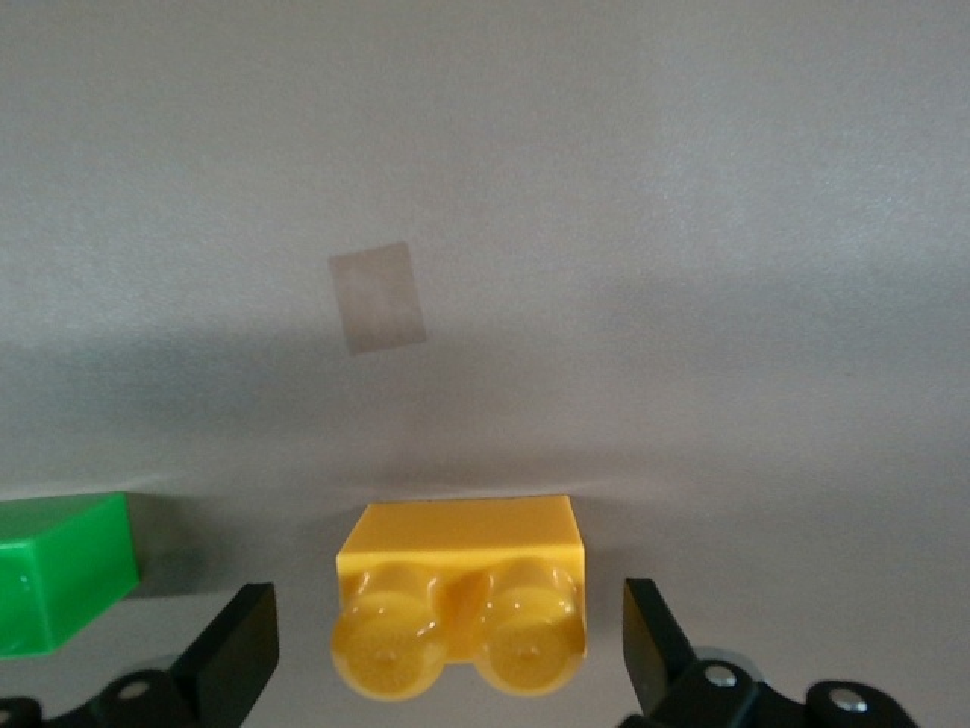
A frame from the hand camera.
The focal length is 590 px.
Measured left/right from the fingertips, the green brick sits 10 cm left.
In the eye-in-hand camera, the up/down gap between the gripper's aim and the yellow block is 1 cm up.
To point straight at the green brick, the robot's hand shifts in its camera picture up.
